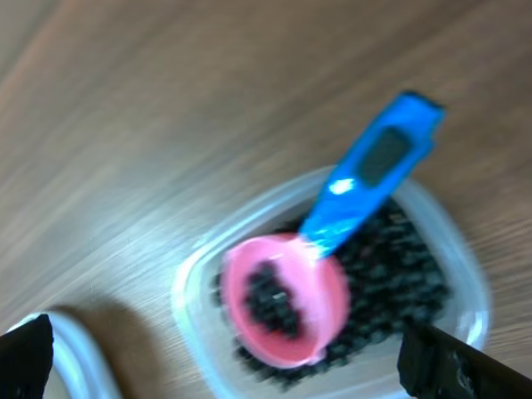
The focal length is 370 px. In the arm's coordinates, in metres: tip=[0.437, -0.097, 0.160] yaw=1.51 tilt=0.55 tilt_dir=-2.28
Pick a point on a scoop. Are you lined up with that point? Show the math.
Scoop: pixel (393, 144)
Going straight down, the gripper lands at: (321, 256)
Gap right in the picture ~ 0.031 m
Gap up in the picture ~ 0.054 m
Picture right, in the arm's axes = (cos(yaw), sin(yaw)) = (cos(1.51), sin(1.51)) = (0.061, 0.998)
Picture up, in the arm's axes = (-sin(yaw), cos(yaw)) = (-0.998, 0.061)
Move = gap right * picture right + gap up * picture up = 0.031 * (0.061, 0.998) + 0.054 * (-0.998, 0.061) = (-0.052, 0.034) m
Goal = tip + move = (0.437, -0.097) + (-0.052, 0.034) = (0.385, -0.063) m
Length of the move = sqrt((-0.052)**2 + 0.034**2) = 0.062 m
Lined up (within 0.02 m)? 0.062 >= 0.02, so no
